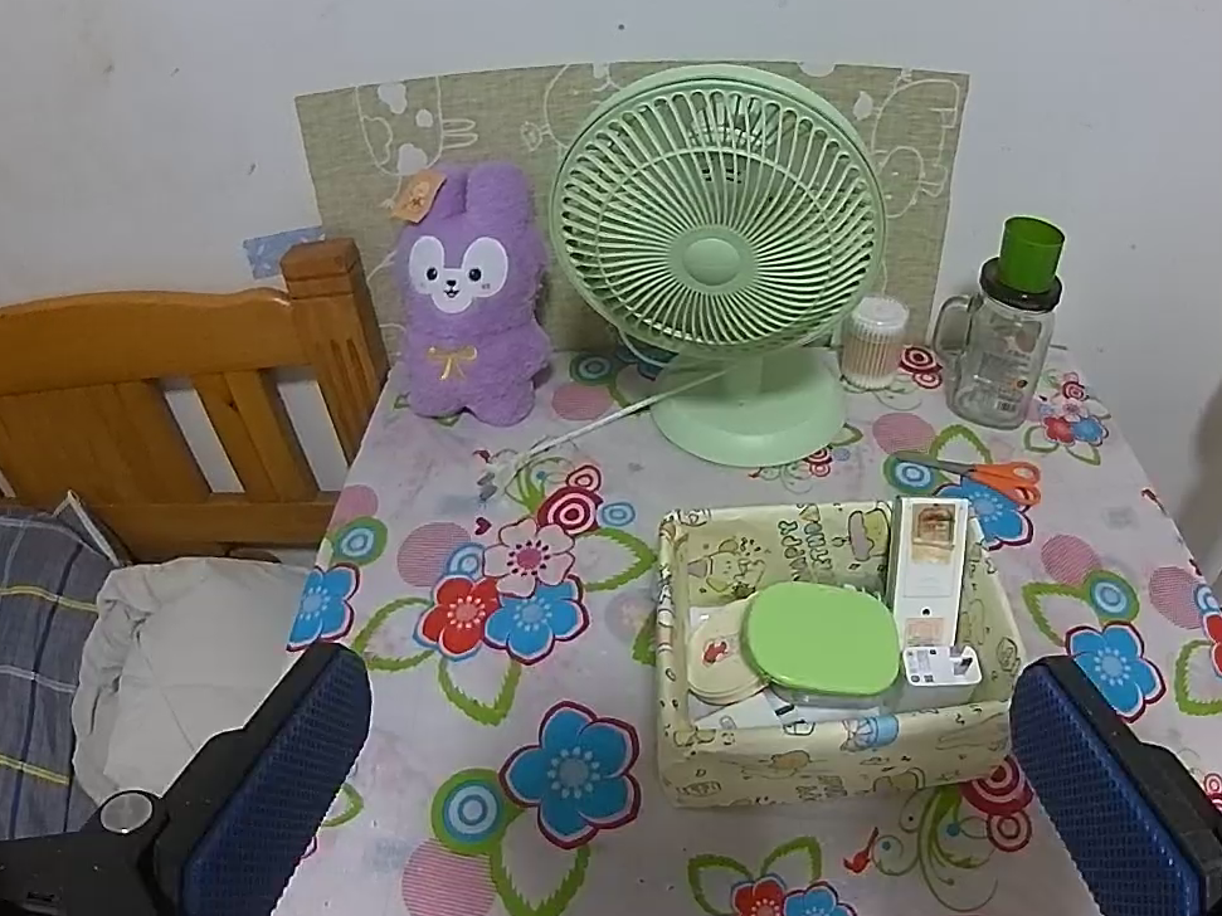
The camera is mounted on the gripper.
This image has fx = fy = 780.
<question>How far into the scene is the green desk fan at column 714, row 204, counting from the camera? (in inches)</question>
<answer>Maybe 17.4 inches.</answer>
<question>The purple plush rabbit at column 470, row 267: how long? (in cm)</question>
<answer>I'd put the purple plush rabbit at column 470, row 267 at 21.7 centimetres.</answer>
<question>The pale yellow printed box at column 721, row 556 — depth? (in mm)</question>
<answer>Around 480 millimetres.</answer>
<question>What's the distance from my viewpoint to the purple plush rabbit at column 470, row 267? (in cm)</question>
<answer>Estimated at 61.6 centimetres.</answer>
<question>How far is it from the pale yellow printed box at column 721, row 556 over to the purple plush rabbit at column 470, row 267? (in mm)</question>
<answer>Just about 324 millimetres.</answer>
